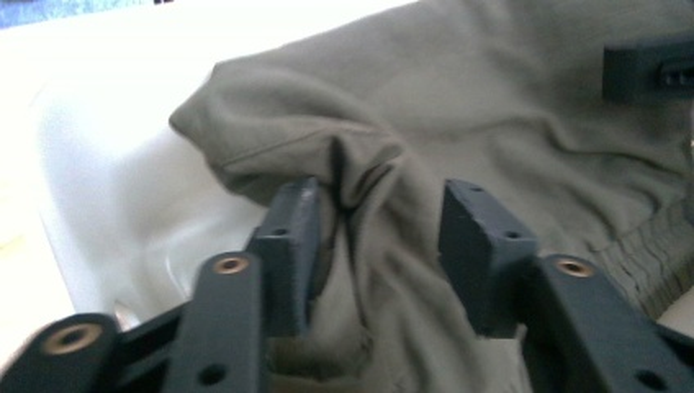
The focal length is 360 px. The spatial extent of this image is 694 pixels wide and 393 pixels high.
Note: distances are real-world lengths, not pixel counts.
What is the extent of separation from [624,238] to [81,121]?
302mm

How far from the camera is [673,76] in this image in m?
0.118

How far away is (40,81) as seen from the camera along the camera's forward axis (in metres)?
0.198

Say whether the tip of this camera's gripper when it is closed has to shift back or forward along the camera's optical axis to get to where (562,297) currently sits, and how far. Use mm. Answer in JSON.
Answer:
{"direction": "back", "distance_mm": 52}

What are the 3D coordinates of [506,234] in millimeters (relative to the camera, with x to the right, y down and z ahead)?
(34, 8, 75)

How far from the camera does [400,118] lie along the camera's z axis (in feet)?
0.585

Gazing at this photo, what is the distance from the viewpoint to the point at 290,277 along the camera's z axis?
76mm

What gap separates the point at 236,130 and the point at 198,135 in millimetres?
19

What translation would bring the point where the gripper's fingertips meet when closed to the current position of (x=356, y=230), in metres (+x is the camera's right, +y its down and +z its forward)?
(-0.006, 0.006, 0.029)

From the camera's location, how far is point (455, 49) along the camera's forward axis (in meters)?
0.185

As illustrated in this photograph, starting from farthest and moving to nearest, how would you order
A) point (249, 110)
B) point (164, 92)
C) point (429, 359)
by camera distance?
point (164, 92) > point (429, 359) > point (249, 110)

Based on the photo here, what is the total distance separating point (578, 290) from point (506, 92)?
157mm

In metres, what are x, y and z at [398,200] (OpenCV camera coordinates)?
(0.023, 0.002, 0.163)

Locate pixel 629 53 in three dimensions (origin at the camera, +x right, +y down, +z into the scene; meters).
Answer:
(0.097, -0.049, 0.121)

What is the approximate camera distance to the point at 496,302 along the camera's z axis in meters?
0.077

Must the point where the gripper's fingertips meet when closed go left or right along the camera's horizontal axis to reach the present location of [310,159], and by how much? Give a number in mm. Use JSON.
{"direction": "left", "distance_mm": 21}

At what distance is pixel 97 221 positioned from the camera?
0.545 ft

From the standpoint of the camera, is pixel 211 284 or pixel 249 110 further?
pixel 249 110

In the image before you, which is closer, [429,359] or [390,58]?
[429,359]

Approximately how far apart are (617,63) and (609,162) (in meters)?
0.100

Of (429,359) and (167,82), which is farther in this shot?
(167,82)

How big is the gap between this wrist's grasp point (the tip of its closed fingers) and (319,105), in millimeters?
46

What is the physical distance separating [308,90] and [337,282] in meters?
0.070

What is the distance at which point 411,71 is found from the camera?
0.587 feet

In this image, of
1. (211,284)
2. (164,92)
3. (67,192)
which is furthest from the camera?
(164,92)

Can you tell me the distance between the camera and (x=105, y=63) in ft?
0.701

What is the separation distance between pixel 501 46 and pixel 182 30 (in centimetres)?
20.5
